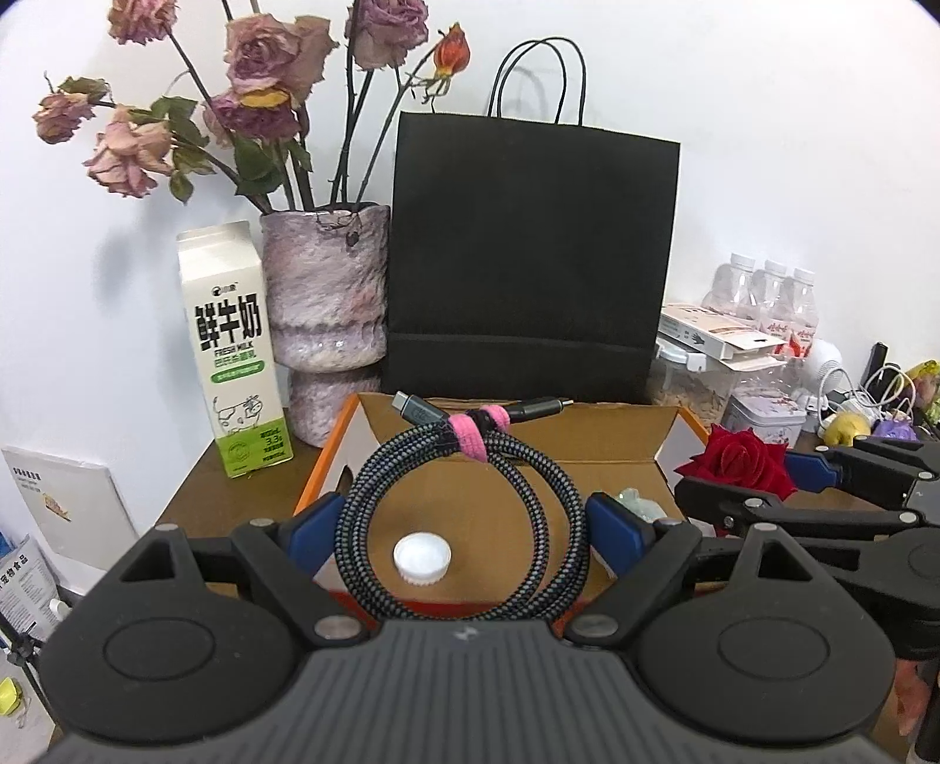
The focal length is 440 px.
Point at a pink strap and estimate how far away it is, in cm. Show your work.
Location: (465, 428)
Edge pixels: (458, 414), (478, 461)
Size in the image = √((478 − 458)² + (461 − 414)²) = 51 px
True size ≈ 1.9 cm
Distance from the camera = focal length × true size / size in the image = 440 × 1.9 / 51 = 16.4 cm
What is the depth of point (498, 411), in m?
0.168
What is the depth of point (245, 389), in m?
0.361
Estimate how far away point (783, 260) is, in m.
0.473
